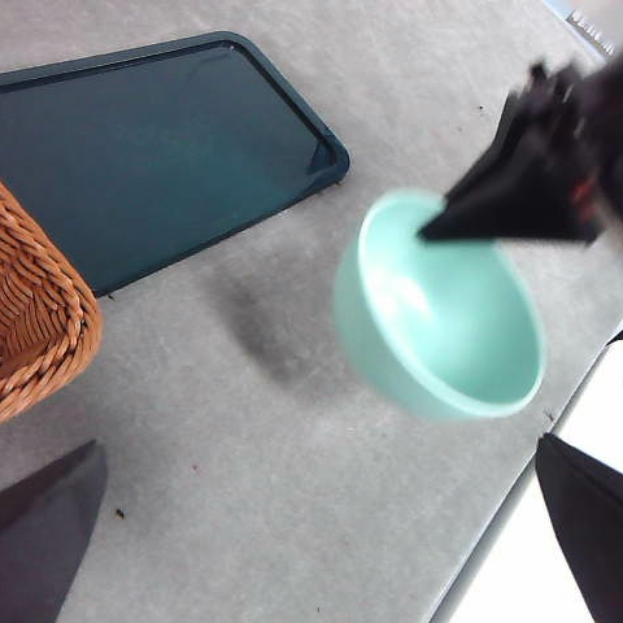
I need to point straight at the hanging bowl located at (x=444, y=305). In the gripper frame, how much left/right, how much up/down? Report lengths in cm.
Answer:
7.5 cm right and 5.5 cm down.
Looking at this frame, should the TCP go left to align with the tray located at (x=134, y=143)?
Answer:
Yes.
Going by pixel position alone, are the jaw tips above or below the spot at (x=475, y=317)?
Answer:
Below.
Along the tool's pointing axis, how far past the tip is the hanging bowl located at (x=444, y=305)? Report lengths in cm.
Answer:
About 24.4 cm.
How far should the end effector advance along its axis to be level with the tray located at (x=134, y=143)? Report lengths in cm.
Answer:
About 31.3 cm.
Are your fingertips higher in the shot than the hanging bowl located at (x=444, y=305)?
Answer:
No.
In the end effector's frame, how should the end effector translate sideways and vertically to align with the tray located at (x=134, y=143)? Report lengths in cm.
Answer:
13.0 cm left and 3.8 cm up.
